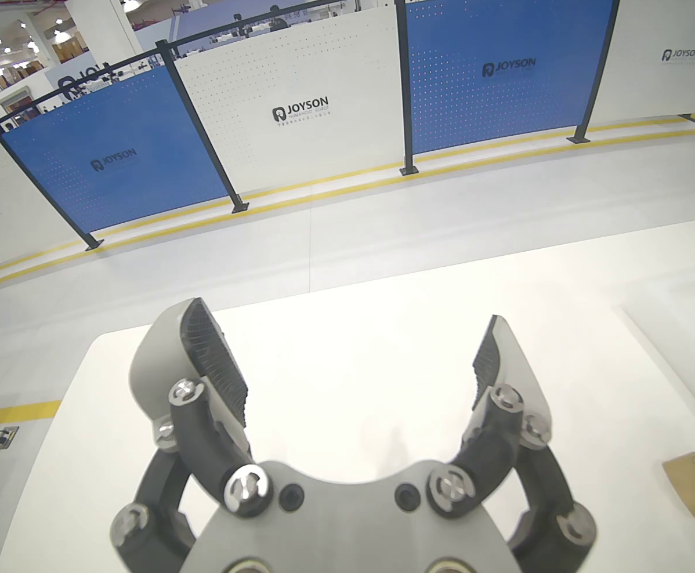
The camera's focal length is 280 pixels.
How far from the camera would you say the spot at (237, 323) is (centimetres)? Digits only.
38.3

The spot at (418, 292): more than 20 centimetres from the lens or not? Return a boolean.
True

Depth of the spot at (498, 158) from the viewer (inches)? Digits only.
82.6

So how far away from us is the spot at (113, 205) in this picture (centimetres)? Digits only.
212.8

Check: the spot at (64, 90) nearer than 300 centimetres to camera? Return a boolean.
True

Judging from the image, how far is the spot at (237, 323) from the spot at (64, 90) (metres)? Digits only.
2.350

